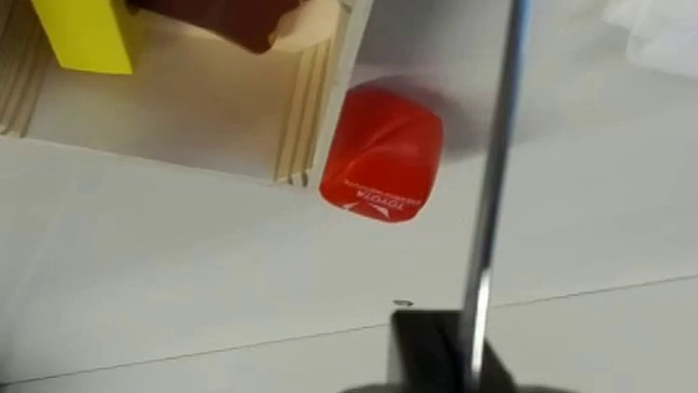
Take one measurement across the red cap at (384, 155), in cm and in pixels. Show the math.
True size ≈ 5.1 cm
Endpoints: (367, 216), (401, 98)
Apparent size = sqrt((401 - 367)^2 + (216 - 98)^2) = 123 px
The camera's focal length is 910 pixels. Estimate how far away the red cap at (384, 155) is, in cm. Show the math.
Distance = focal length * true size / apparent size = 910 * 5.1 / 123 = 37.7 cm
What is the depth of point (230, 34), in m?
0.346
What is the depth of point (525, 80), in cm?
36.6
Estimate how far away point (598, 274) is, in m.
0.527
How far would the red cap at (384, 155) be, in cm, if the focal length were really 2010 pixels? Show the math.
Distance = focal length * true size / apparent size = 2010 * 5.1 / 123 = 83.3 cm
